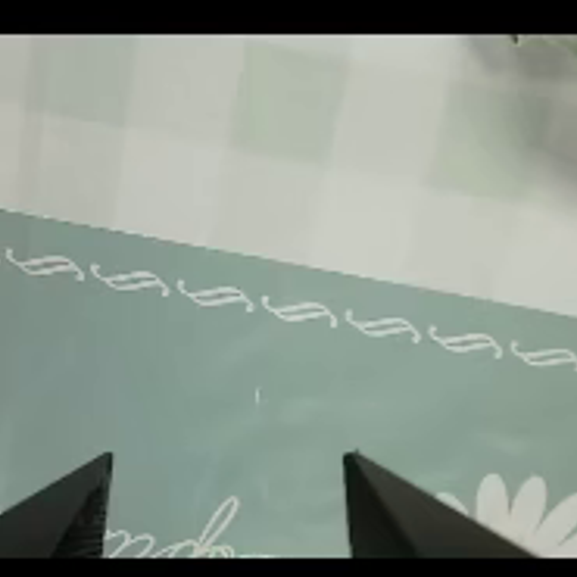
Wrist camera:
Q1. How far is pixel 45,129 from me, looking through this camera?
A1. From the viewpoint of this photo, pixel 45,129 is 27.8 centimeters away.

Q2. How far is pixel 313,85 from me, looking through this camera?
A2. From the viewpoint of this photo, pixel 313,85 is 28.2 centimeters away.

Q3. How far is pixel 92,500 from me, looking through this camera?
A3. From the viewpoint of this photo, pixel 92,500 is 16.4 centimeters away.

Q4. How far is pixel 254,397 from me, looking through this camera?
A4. From the viewpoint of this photo, pixel 254,397 is 30.0 centimeters away.

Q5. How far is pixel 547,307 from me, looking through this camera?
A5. From the viewpoint of this photo, pixel 547,307 is 30.3 centimeters away.

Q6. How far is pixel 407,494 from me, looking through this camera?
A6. From the viewpoint of this photo, pixel 407,494 is 16.4 centimeters away.

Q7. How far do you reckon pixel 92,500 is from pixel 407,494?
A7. Measured in 3D, the distance from pixel 92,500 to pixel 407,494 is 7.4 centimeters.

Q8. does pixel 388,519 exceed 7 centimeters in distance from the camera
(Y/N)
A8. Y

